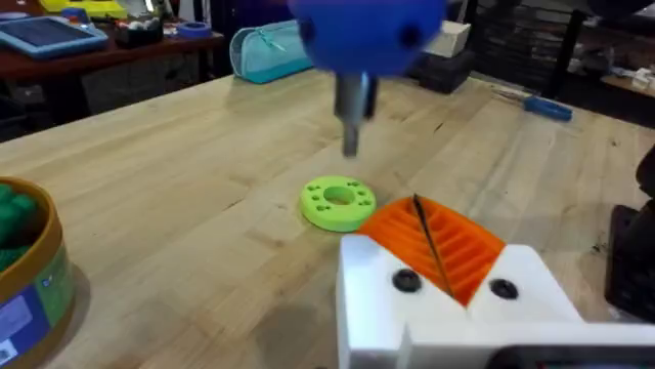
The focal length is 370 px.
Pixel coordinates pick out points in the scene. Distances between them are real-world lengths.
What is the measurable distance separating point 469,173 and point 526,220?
0.105 meters

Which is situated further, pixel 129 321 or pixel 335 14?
pixel 129 321

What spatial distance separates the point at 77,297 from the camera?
31.7cm

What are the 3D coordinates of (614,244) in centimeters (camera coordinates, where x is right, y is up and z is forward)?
(33.2, -6.4, 42.7)

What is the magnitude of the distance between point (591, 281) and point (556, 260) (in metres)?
0.036

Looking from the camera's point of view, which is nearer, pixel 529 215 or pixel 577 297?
pixel 577 297

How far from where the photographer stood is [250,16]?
176.1cm

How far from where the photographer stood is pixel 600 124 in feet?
2.384

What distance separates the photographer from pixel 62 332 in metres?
0.286

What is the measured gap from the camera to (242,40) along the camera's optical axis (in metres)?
0.715

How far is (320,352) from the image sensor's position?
0.980 ft

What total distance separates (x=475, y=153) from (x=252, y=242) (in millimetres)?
385

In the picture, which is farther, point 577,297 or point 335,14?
point 577,297

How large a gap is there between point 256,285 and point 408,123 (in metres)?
0.418

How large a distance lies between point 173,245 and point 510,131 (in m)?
0.579

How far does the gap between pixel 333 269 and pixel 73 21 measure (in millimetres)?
1408

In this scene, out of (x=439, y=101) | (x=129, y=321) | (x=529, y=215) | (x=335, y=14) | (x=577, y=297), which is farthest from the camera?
(x=439, y=101)

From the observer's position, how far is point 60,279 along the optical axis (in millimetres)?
269

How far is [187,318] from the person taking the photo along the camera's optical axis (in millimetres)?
311

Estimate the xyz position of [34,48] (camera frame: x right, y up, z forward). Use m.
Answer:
(-0.803, 0.386, 1.031)

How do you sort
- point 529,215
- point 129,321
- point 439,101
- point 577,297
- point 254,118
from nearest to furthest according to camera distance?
1. point 129,321
2. point 577,297
3. point 529,215
4. point 254,118
5. point 439,101

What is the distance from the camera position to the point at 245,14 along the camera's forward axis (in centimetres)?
177.0

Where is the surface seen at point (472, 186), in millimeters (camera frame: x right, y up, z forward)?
(202, 3, 510)
